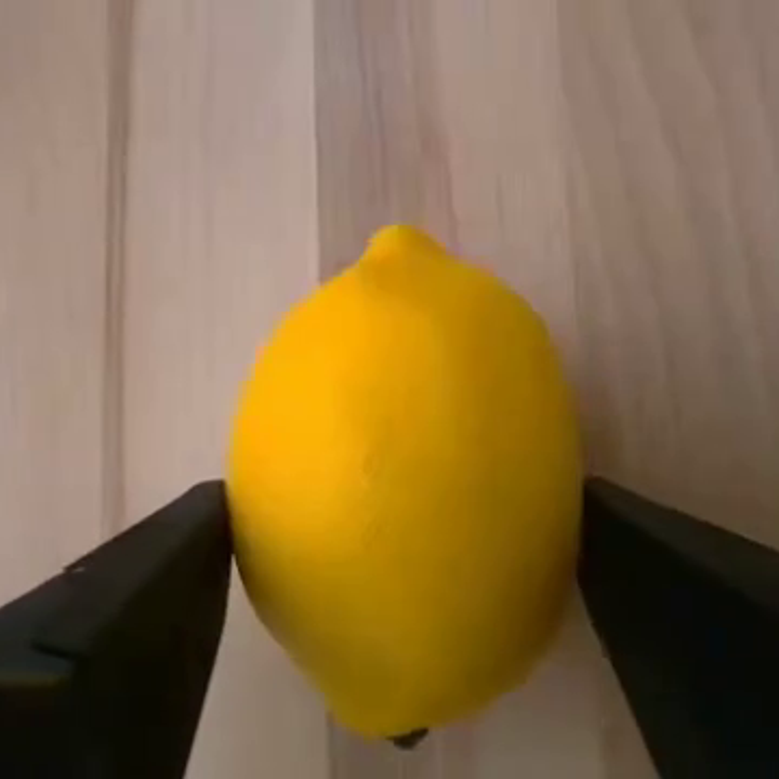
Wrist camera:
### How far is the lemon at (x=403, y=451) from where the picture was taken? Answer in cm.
8.1 centimetres

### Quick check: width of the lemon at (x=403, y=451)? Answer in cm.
5.2 centimetres

